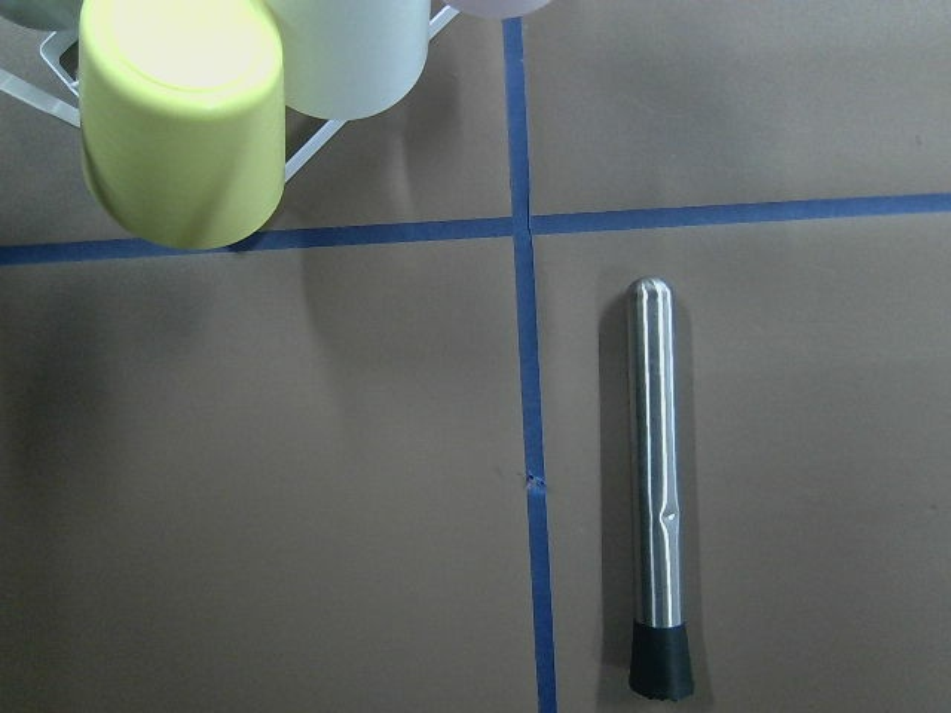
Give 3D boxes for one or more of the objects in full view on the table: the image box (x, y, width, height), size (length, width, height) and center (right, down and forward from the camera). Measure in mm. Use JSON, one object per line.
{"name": "metal muddler", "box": [627, 278, 67, 423], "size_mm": [205, 28, 21], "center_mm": [89, 65, 347]}

